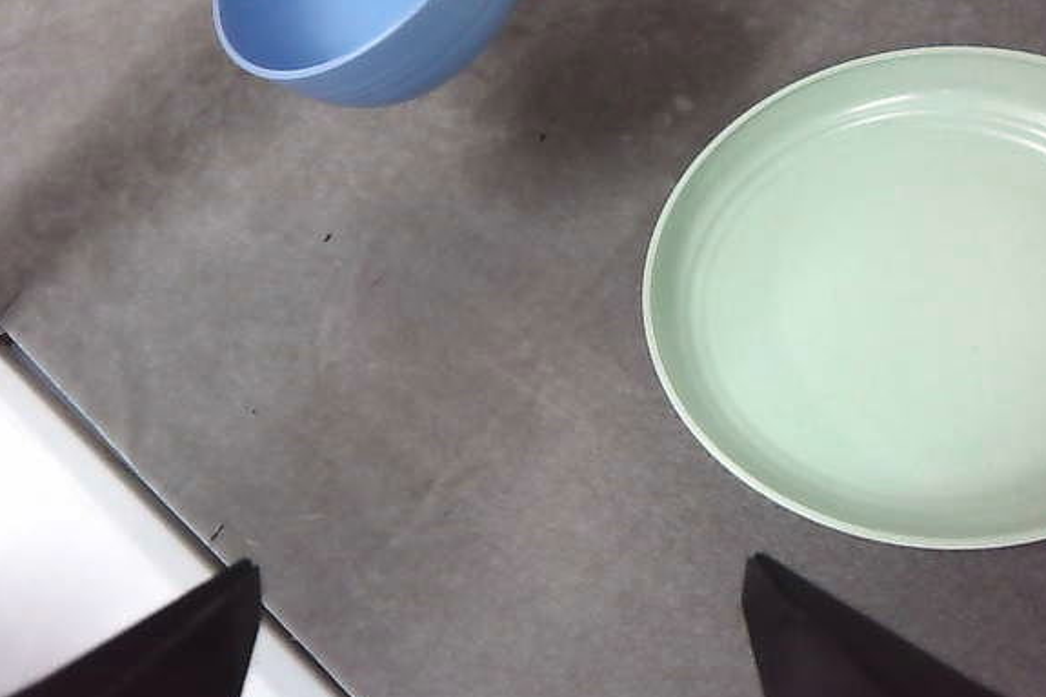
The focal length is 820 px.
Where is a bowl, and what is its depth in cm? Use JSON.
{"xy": [361, 17], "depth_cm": 36.1}
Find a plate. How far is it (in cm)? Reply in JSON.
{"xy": [888, 290], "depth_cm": 32.1}
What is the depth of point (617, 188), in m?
0.381
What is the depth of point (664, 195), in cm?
37.2
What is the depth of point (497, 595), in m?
0.330
